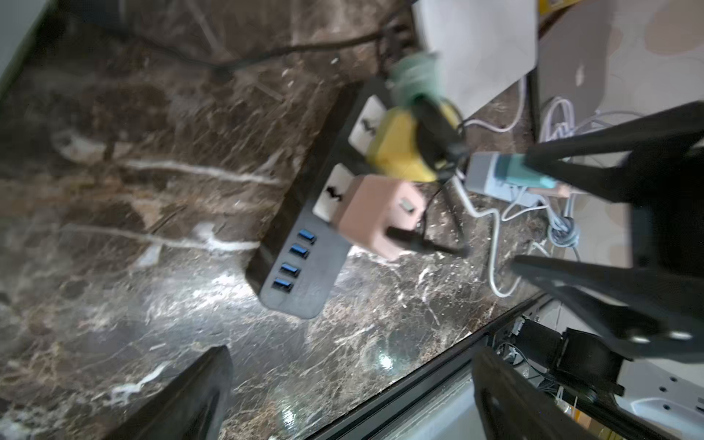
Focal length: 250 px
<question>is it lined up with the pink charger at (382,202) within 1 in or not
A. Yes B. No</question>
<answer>B. No</answer>
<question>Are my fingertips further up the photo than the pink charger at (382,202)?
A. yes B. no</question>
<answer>B. no</answer>
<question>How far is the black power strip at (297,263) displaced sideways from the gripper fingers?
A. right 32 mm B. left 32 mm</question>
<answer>B. left 32 mm</answer>
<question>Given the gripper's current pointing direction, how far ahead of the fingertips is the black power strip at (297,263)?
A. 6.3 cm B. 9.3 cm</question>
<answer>A. 6.3 cm</answer>
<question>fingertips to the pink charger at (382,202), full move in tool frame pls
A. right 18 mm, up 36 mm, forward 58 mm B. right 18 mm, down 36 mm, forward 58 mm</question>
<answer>A. right 18 mm, up 36 mm, forward 58 mm</answer>
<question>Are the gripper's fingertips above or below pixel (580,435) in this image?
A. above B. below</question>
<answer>A. above</answer>
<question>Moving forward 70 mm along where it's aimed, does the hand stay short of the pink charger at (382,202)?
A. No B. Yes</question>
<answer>A. No</answer>
